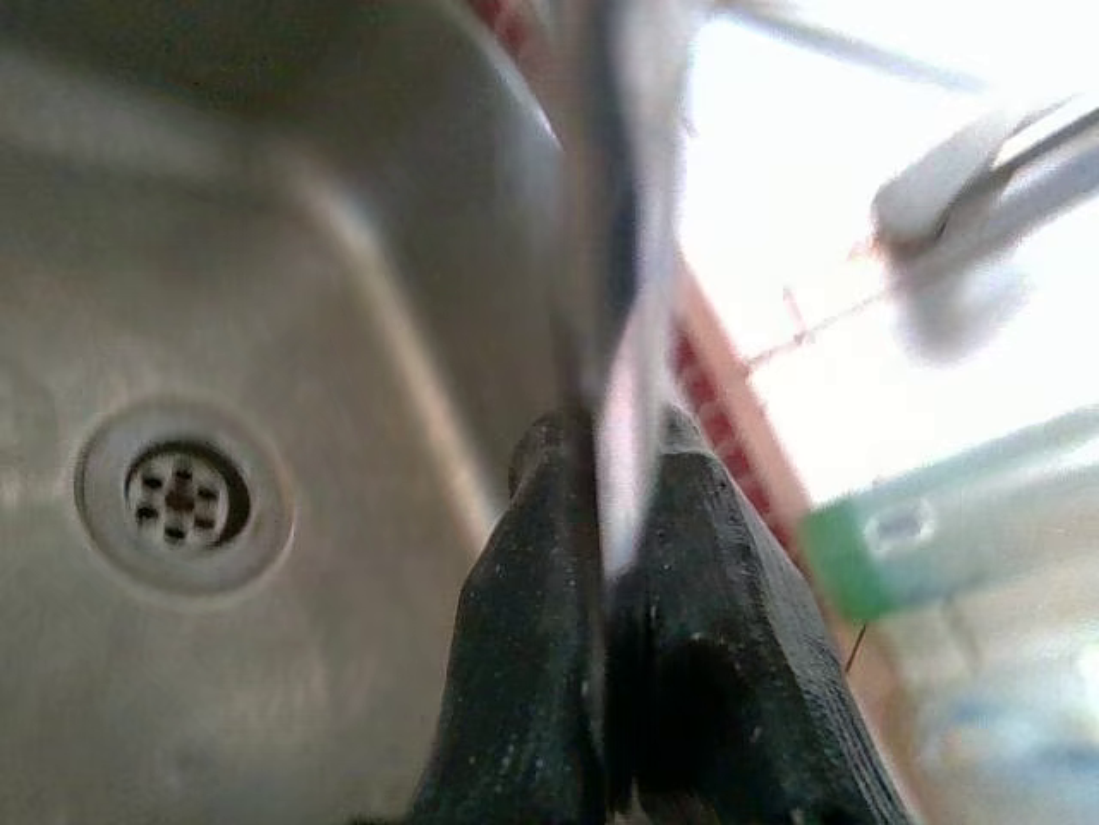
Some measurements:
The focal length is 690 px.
Can you estimate how wide the drain at (181, 497) actually is? [centimeters] 7.9 cm
From this vantage point, how far off is the drain at (181, 497)? [centimeters] 29.0 cm
